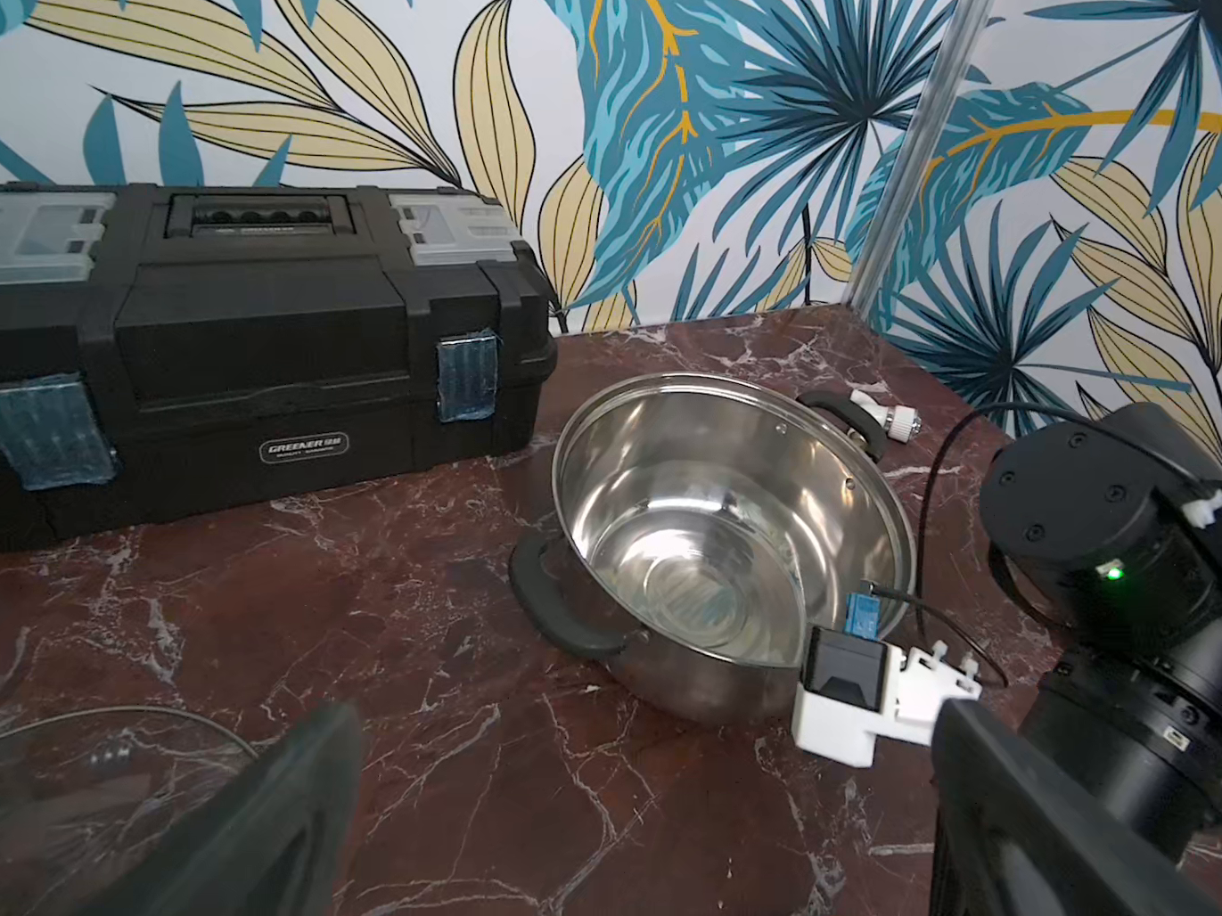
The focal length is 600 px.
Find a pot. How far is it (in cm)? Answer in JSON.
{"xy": [732, 515], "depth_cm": 55.6}
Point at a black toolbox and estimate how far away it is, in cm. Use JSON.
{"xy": [120, 355], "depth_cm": 36.4}
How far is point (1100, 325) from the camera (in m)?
0.730
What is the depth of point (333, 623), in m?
0.420
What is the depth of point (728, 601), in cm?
49.6
